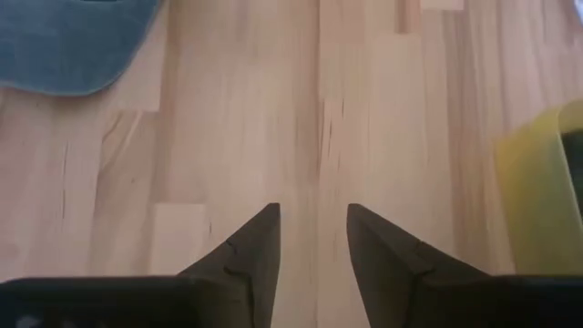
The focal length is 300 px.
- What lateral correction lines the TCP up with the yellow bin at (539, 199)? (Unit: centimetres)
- Right: 16.3 centimeters.
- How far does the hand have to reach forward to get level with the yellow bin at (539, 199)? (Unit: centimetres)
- 8.7 centimeters.
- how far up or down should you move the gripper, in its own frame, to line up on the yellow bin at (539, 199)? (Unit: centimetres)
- Down: 3.8 centimeters.
